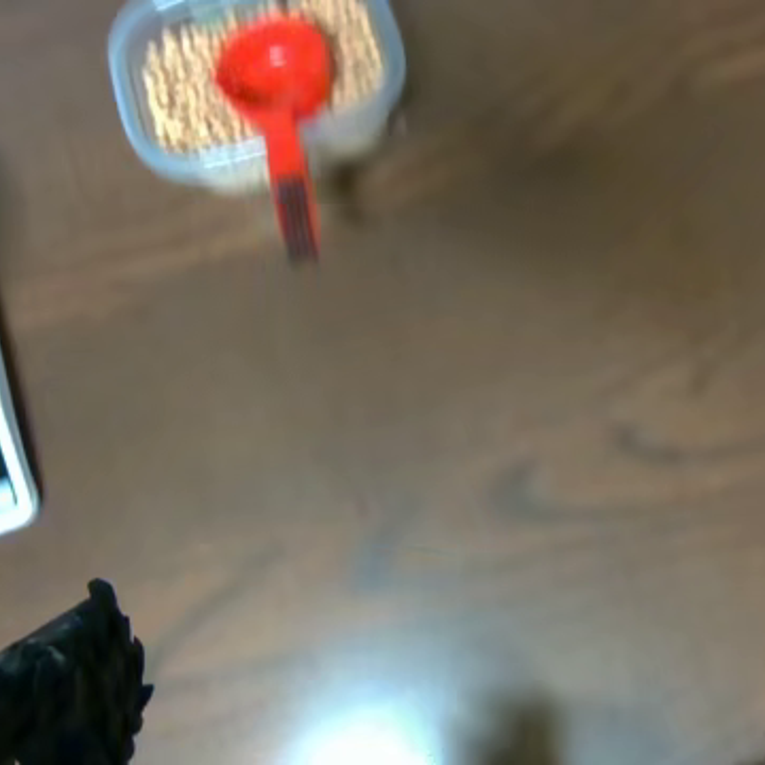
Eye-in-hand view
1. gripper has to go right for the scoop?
No
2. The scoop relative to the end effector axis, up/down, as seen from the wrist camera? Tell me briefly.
About 7.1 centimetres up.
